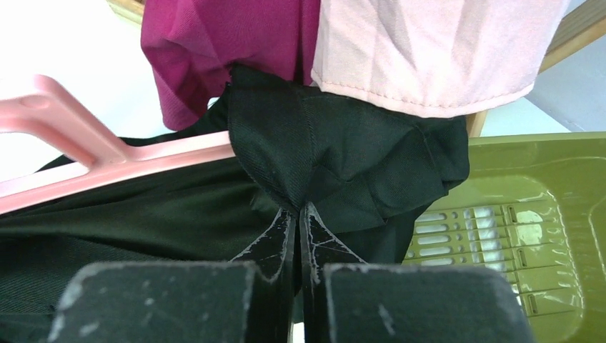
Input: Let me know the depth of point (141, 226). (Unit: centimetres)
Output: Close to 14.9 centimetres.
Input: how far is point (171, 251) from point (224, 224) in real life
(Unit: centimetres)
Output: ~2.9 centimetres
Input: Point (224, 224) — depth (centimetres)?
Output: Close to 16.2 centimetres.
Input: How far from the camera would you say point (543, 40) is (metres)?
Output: About 0.127 metres from the camera.
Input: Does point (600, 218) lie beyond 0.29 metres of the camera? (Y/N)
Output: Y.
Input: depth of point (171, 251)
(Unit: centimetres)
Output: Point (171, 251) sits about 15.2 centimetres away.
